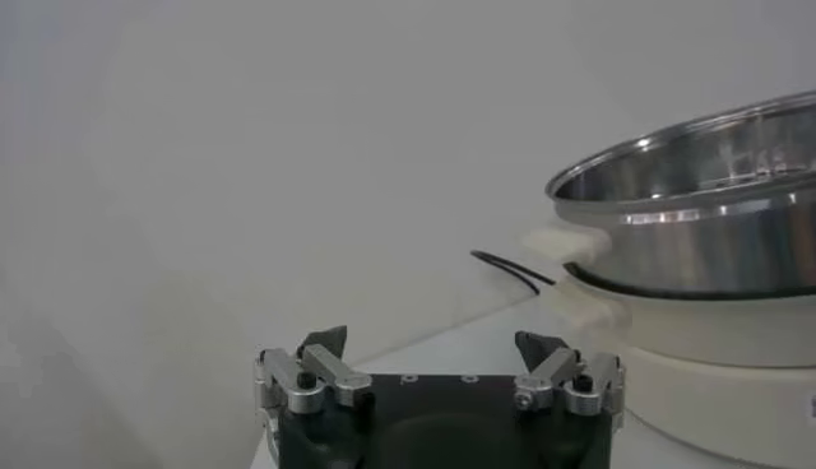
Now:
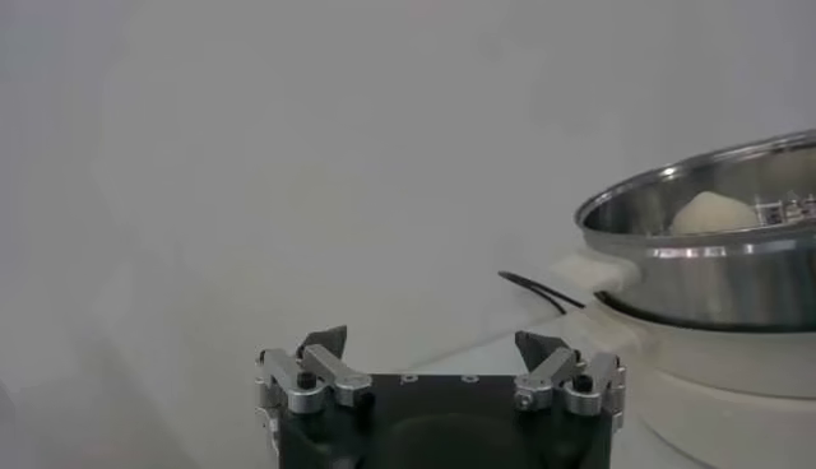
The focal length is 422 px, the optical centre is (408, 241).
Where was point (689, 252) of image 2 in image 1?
[662, 217]
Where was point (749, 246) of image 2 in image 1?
[722, 208]
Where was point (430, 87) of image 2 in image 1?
[397, 59]
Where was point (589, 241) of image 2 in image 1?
[560, 212]
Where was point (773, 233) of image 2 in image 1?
[746, 193]
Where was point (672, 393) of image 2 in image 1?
[645, 368]
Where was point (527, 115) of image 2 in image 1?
[499, 89]
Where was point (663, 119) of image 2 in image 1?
[638, 94]
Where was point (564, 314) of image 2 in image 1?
[537, 293]
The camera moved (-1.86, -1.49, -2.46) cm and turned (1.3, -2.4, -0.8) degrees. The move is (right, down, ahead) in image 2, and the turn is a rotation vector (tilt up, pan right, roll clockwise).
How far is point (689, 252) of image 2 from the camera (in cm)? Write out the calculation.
In image 1: (662, 217)
Lens distortion: small
Corrected for the turn = (662, 217) rotated by (-1.3, 2.4, 0.8) degrees = (687, 230)
Disparity in y = 230 − 252 = -22 px
Pixels from centre = 230 − 241 = -11 px
Depth = (focal length × move down − pixels from centre × move ahead) ÷ disparity = (422 × (-1.49) − (-11) × (-2.46)) ÷ (-22) = (-628.78 − 27.06) ÷ (-22) = -655.84 ÷ (-22) = 29.8 cm
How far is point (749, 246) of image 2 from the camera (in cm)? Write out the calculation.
In image 1: (722, 208)
Lens distortion: small
Corrected for the turn = (722, 208) rotated by (-1.3, 2.4, 0.8) degrees = (750, 221)
Disparity in y = 221 − 246 = -25 px
Pixels from centre = 221 − 241 = -20 px
Depth = (focal length × move down − pixels from centre × move ahead) ÷ disparity = (422 × (-1.49) − (-20) × (-2.46)) ÷ (-25) = (-628.78 − 49.2) ÷ (-25) = -677.98 ÷ (-25) = 27.1 cm
